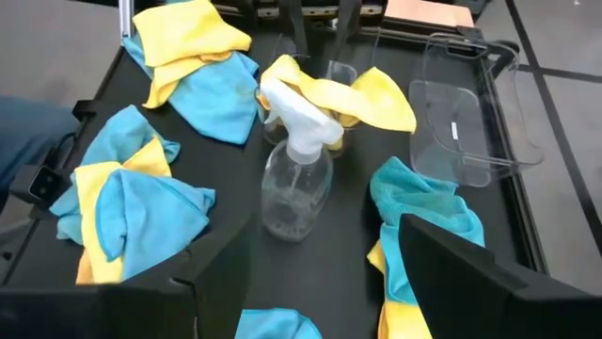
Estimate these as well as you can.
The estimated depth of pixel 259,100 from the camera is 47 centimetres.
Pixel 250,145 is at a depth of 52 centimetres.
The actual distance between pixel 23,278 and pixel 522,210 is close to 73 centimetres.
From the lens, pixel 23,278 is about 39 centimetres away.
